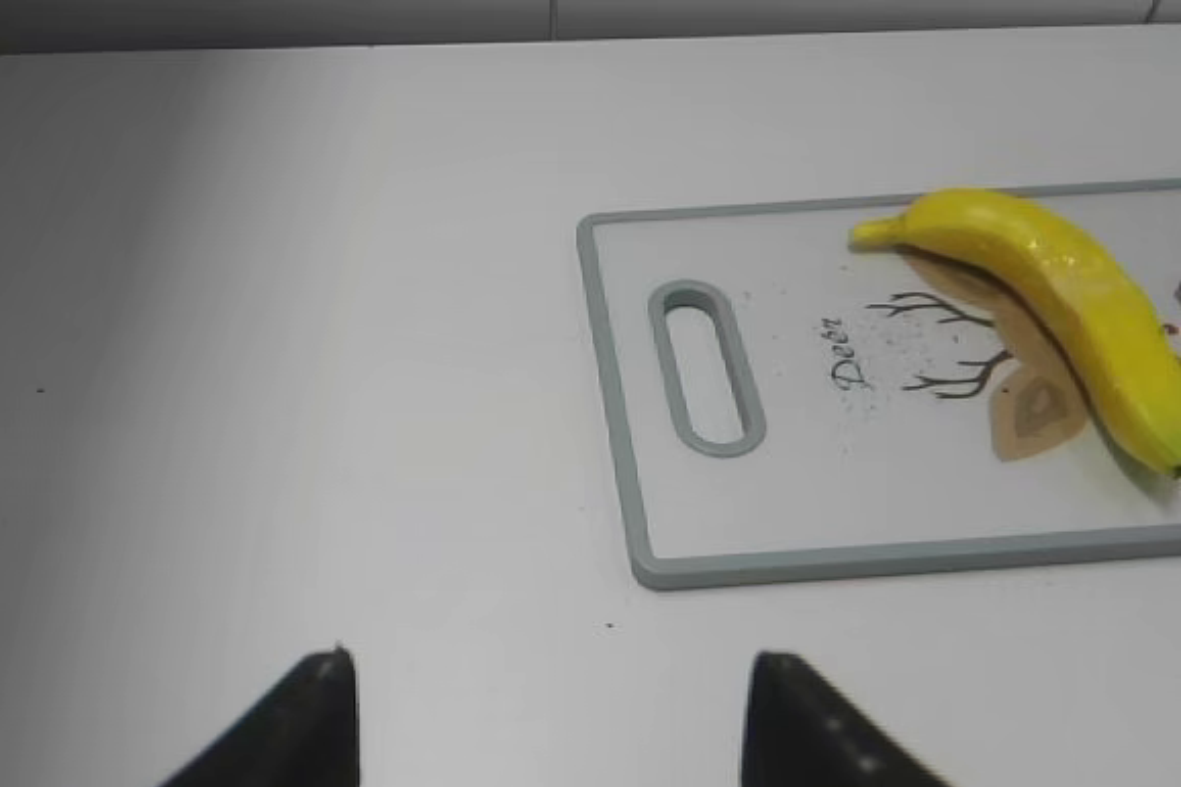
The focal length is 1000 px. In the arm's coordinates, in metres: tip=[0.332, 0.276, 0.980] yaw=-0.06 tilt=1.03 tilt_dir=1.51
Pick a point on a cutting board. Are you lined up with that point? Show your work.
Cutting board: pixel (775, 563)
Where the gripper would land, going straight down: below the picture
Error right in the picture ~ 0.093 m
Error up in the picture ~ 0.165 m
Picture right, in the arm's axes = (cos(yaw), sin(yaw)) = (cos(-0.06), sin(-0.06)) = (0.998, -0.060)
Picture up, in the arm's axes = (-sin(yaw), cos(yaw)) = (0.060, 0.998)
Move = error right * picture right + error up * picture up = 0.093 * (0.998, -0.060) + 0.165 * (0.060, 0.998) = (0.103, 0.159) m
Goal = tip + move = (0.332, 0.276) + (0.103, 0.159) = (0.435, 0.435) m
Length of the move = sqrt(0.103**2 + 0.159**2) = 0.189 m
Lined up (within 0.02 m)? 0.189 >= 0.02, so no
